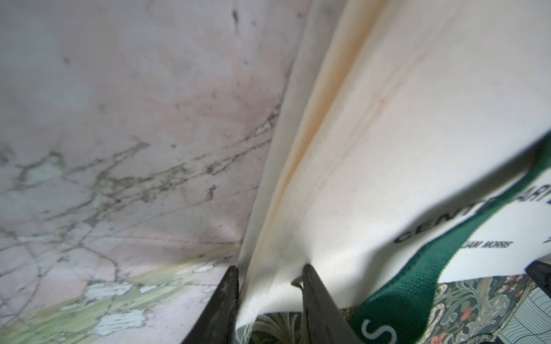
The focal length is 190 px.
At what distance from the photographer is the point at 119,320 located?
10.1 centimetres

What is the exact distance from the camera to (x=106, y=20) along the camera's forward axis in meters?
0.039

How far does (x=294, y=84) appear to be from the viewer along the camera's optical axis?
0.189 feet

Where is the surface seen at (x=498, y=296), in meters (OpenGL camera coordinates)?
(0.230, -0.121, -0.212)

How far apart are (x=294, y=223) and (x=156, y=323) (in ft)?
0.328

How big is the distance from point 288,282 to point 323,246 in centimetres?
2.9

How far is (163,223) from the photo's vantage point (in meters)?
0.073

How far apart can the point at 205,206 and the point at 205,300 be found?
71mm

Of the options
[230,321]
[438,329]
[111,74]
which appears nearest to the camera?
[111,74]

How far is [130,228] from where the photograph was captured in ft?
0.231

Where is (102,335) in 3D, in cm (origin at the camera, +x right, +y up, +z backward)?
(-9.3, -8.2, -10.5)

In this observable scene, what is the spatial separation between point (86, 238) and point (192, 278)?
4.9 centimetres

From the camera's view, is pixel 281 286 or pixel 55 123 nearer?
pixel 55 123

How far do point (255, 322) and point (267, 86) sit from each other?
0.126 meters

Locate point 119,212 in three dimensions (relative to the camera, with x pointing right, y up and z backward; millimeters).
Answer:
(-53, -13, -66)

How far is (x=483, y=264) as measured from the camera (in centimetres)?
16.7

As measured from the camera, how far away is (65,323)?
0.299 feet

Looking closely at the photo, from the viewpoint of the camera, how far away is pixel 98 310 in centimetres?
9.2

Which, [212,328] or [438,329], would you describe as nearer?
[212,328]

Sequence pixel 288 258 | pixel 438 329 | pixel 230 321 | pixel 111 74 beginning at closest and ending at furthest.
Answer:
pixel 111 74 → pixel 230 321 → pixel 288 258 → pixel 438 329

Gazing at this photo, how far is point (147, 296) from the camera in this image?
9.7cm

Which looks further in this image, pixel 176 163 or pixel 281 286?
pixel 281 286

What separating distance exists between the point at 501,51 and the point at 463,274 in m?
0.182
